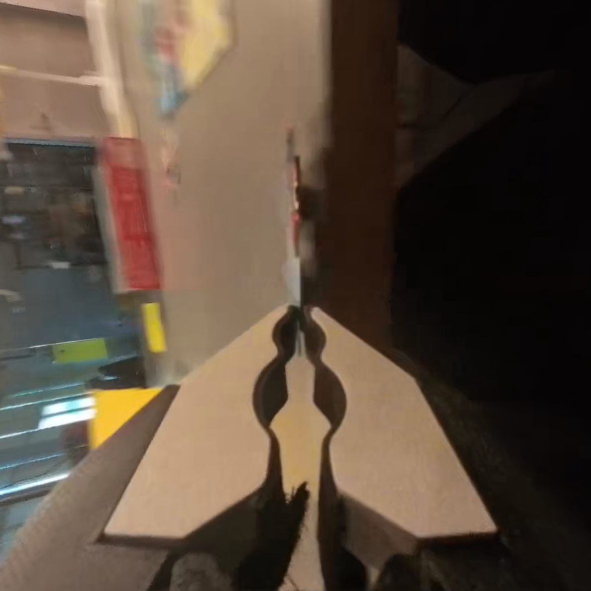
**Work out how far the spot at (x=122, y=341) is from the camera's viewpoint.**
Roughly 4.75 m

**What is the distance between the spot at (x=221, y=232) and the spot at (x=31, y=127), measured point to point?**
Roughly 4.30 m

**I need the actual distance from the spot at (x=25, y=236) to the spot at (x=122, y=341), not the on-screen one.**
Roughly 1.42 m

